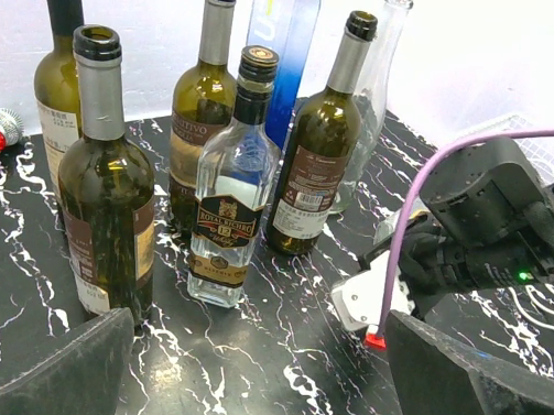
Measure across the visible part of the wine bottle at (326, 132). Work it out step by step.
Real span: about 6.9 cm
Endpoints: (294, 122), (354, 142)
Span in pixels = sqrt((354 - 294)^2 + (142 - 122)^2) = 63 px
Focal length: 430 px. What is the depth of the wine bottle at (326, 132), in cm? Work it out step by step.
Distance = focal length * real span / span in pixels = 430 * 6.9 / 63 = 47.1 cm
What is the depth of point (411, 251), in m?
0.394
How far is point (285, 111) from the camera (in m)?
0.571
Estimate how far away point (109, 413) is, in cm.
12.8
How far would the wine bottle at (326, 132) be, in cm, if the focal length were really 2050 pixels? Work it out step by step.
Distance = focal length * real span / span in pixels = 2050 * 6.9 / 63 = 224.5 cm
